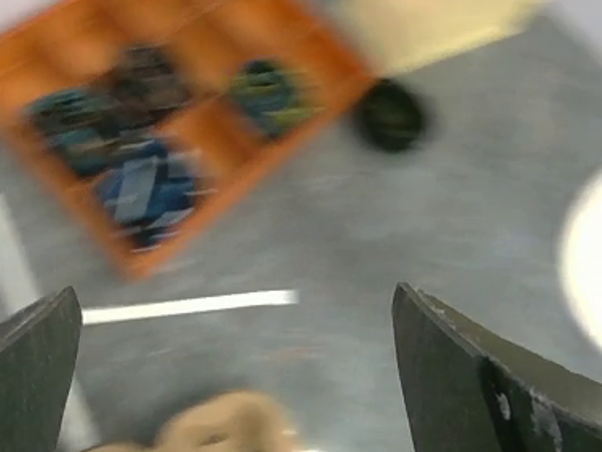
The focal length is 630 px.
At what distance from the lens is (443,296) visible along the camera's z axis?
67.3 centimetres

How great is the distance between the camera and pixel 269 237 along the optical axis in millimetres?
637

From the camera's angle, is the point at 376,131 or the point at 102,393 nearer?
the point at 102,393

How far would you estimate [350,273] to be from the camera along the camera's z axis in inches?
25.56

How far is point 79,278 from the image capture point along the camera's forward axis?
55.7cm

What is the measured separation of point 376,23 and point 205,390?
0.443 meters

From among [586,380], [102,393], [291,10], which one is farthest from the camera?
[291,10]

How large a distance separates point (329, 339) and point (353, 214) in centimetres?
14.2

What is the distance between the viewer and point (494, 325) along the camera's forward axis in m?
0.680

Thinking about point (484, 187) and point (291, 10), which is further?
point (484, 187)

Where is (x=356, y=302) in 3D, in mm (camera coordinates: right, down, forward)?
(55, 77, 638)

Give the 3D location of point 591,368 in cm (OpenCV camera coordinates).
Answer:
(30.8, 15.2, 69.6)

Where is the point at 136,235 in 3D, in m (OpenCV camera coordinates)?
(-0.145, 0.008, 0.542)

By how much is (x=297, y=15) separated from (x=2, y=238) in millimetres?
391

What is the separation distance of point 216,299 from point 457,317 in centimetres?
48.2

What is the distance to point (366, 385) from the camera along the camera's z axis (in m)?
0.606

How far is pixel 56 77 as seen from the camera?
0.601 meters

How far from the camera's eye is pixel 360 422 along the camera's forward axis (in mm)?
589

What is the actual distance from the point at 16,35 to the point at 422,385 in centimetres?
59.2

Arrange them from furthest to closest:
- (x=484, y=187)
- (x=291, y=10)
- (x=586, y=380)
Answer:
(x=484, y=187), (x=291, y=10), (x=586, y=380)

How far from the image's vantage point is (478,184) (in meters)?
0.751

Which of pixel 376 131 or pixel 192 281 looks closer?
pixel 192 281

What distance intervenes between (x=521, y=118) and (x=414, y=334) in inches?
29.39
